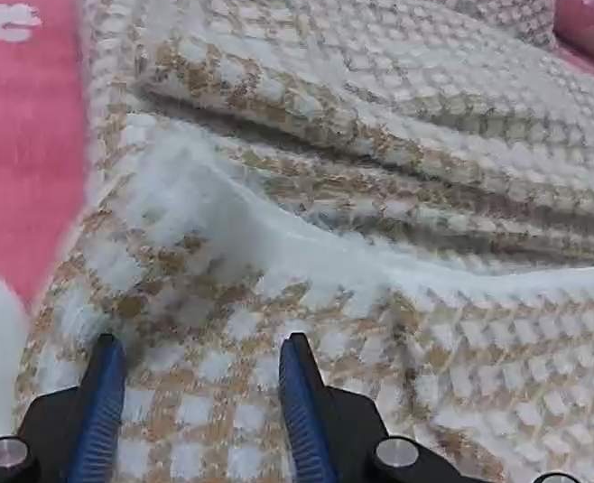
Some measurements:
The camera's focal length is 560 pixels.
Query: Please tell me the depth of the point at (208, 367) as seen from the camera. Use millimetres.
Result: I'd say 122 mm.
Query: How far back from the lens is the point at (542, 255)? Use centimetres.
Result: 22 cm, roughly.
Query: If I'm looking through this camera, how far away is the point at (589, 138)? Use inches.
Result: 10 in from the camera.
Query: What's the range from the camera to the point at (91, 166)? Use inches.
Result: 6 in or so.
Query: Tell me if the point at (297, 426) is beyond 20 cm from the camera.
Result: no
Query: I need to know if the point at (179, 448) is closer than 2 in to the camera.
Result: no
